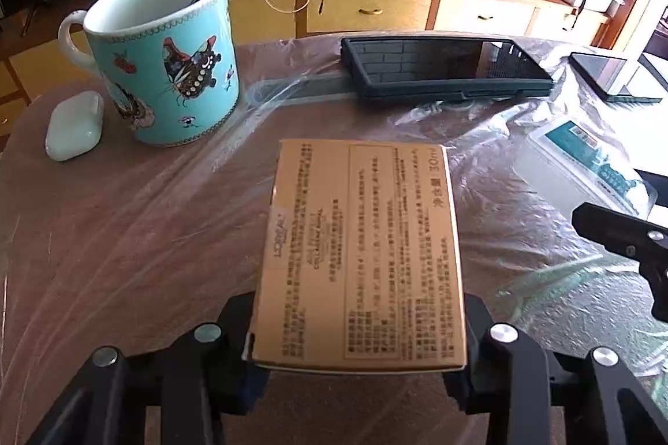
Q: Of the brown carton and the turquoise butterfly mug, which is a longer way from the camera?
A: the turquoise butterfly mug
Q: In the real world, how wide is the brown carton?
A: roughly 1.7 inches
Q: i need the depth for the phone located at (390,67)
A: roughly 8.9 inches
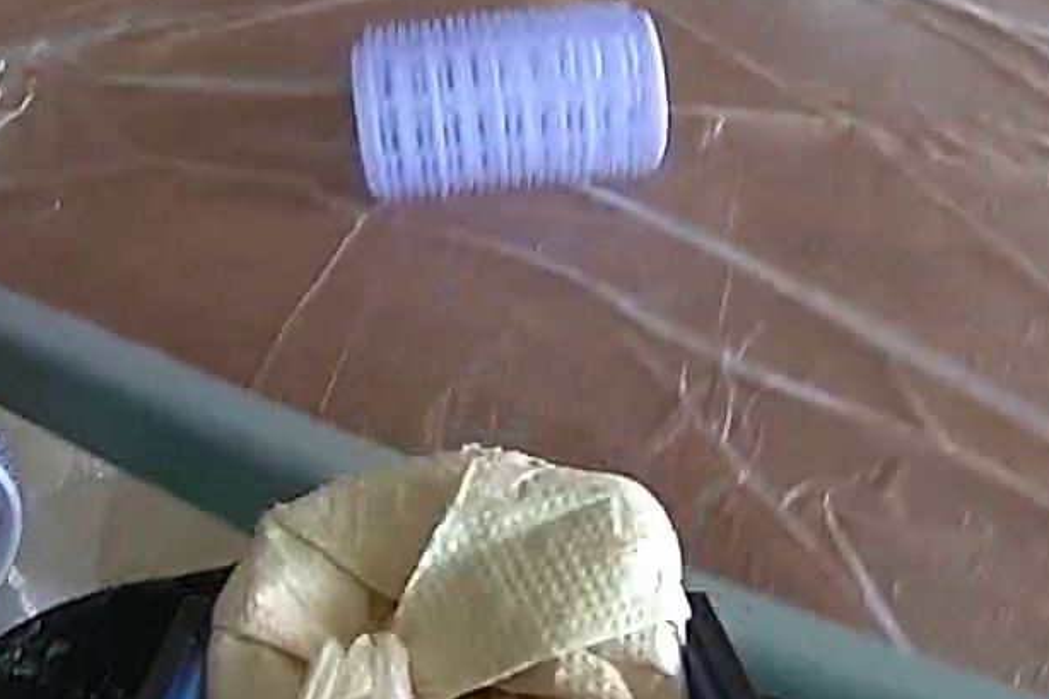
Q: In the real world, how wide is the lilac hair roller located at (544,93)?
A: roughly 1.6 inches
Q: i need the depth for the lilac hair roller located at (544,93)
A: roughly 9.0 inches
